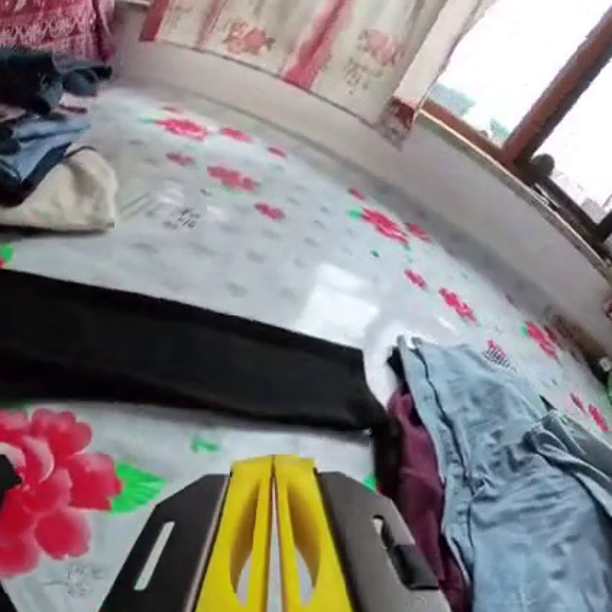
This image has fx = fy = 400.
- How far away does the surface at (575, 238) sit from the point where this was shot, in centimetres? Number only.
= 163.8
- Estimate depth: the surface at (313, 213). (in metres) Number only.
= 1.225
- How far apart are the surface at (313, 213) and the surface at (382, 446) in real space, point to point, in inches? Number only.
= 31.2
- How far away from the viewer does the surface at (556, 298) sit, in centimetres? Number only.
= 180.2
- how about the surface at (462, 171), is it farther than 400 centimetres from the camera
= no
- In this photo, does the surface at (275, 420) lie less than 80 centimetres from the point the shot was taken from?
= yes
